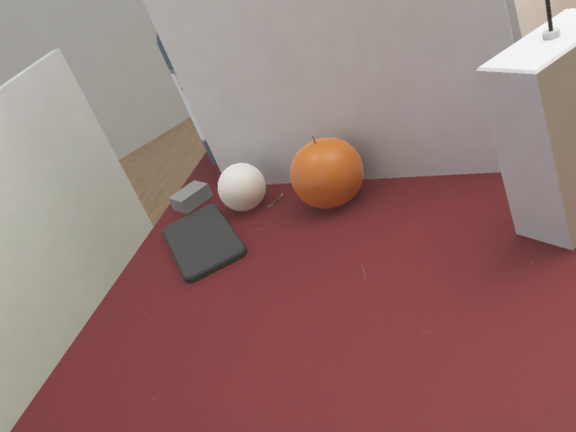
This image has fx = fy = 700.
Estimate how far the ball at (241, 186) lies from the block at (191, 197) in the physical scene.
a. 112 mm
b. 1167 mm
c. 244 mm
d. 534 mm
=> a
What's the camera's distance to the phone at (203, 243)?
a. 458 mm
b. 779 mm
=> b
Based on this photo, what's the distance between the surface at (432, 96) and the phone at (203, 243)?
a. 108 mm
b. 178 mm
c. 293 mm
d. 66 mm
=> c
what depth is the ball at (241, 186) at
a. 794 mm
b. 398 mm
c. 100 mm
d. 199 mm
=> a
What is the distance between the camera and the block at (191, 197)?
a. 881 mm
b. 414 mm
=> a
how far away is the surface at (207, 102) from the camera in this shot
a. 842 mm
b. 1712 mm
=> a
